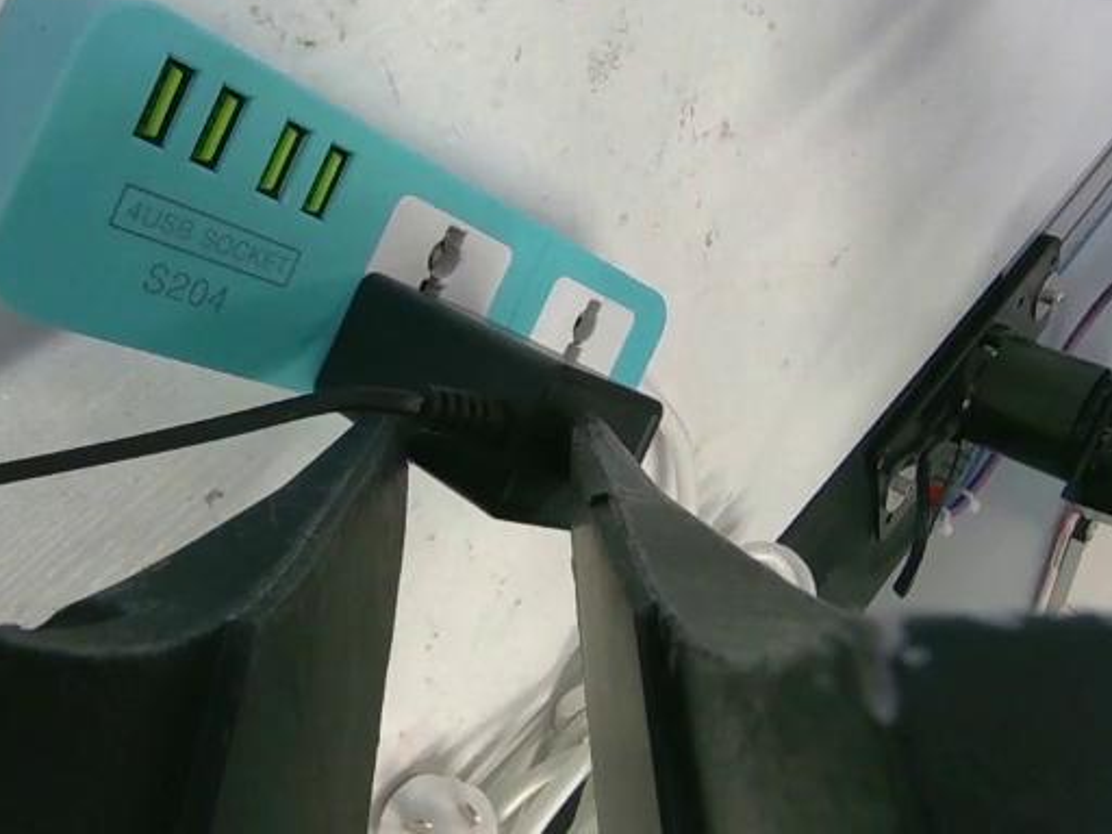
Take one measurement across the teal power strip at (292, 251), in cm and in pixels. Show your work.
Physical size ≈ 4.6 cm
Edges: (233, 371), (357, 123)
Size in pixels = √((357 − 233)² + (371 − 123)²) = 277 px
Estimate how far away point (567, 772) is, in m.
0.313
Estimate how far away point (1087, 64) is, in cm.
48.5
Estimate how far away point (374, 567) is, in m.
0.114
